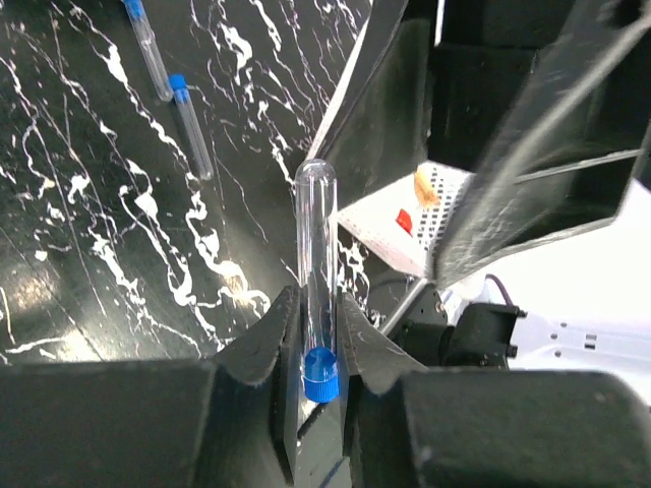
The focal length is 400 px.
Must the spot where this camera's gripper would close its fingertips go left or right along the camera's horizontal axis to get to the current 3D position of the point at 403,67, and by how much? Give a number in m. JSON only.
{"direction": "right", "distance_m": 0.030}

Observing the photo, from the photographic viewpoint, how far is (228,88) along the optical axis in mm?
373

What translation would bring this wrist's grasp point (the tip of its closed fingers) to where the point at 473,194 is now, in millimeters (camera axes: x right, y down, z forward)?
(40, -33, -48)

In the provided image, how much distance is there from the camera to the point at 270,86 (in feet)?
1.34

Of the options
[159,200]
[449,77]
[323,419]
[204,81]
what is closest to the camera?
[449,77]

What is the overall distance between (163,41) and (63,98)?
0.10 metres

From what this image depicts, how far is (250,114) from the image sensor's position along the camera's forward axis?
38.8cm

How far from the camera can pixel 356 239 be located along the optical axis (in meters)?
0.48

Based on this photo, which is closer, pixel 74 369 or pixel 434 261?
pixel 74 369

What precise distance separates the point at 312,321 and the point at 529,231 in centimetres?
7.6

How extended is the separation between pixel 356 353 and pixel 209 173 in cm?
28.8

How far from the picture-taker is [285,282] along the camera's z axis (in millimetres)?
397

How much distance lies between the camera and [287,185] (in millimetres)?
411

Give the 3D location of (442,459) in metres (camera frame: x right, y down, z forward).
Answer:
(0.011, 0.020, 0.037)

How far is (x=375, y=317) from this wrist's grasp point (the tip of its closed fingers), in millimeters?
352

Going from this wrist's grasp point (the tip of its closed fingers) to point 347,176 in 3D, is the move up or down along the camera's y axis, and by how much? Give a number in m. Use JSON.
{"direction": "up", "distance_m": 0.045}

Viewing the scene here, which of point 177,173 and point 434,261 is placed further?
point 177,173

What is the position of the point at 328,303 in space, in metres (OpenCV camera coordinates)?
(0.000, 0.018, 0.127)

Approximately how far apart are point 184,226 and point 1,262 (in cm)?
12.3

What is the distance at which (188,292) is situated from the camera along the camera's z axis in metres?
0.33

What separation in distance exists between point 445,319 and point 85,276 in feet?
1.53

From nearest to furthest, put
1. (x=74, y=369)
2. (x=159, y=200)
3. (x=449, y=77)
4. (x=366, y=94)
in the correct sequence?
(x=74, y=369) → (x=366, y=94) → (x=449, y=77) → (x=159, y=200)

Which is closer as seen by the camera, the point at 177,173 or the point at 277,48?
the point at 177,173

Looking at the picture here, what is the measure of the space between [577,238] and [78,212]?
0.68 meters

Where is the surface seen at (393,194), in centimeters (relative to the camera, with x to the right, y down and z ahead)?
(7.5, -6.0, 44.9)

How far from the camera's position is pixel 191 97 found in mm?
346

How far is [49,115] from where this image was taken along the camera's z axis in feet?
0.89
